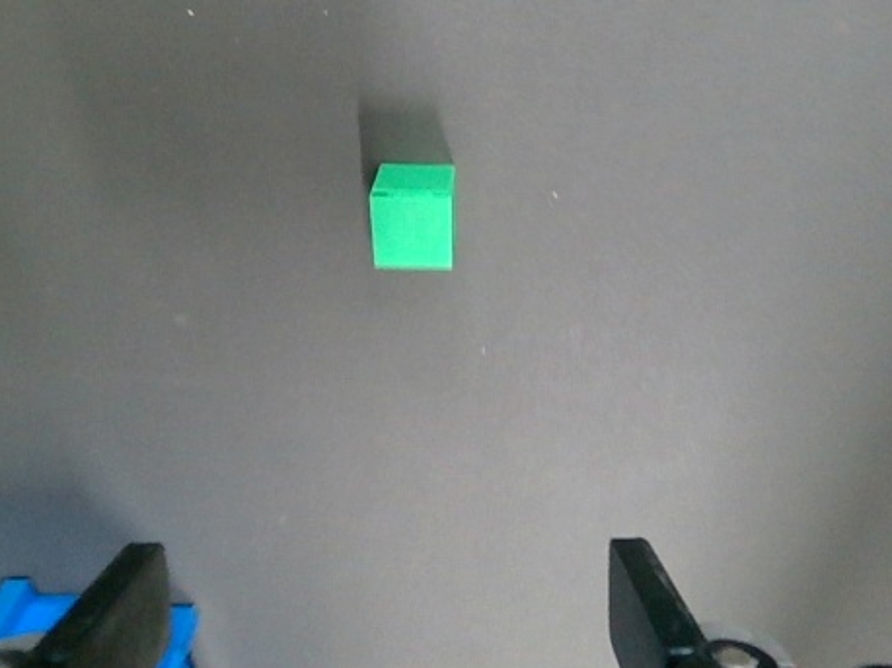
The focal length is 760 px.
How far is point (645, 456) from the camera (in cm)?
43.4
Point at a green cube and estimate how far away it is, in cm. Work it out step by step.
Position in the image: (413, 193)
Edge pixels: (412, 164), (412, 269)
Apparent span = 269 − 164 = 105 px
Actual span ≈ 4.8 cm
Distance from the camera = focal length × actual span ÷ apparent span = 760 × 4.8 ÷ 105 = 34.7 cm
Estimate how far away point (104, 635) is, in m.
0.122
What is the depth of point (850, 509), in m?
0.447
